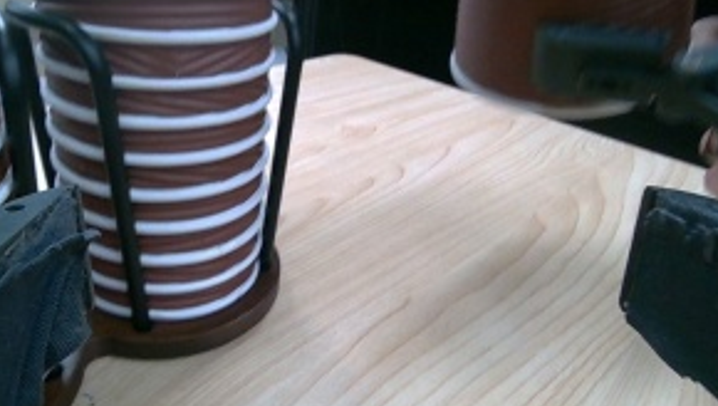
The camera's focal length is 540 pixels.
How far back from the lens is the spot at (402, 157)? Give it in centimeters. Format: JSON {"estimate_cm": 41.6}
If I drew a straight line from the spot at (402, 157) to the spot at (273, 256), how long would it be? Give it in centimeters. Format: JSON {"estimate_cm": 18.3}
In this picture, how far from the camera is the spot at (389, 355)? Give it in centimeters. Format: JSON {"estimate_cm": 23.2}
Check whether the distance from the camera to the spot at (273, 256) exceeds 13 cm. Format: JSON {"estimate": true}
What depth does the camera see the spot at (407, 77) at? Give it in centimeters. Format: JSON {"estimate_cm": 61.3}
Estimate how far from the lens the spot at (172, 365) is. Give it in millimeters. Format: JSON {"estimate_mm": 208}
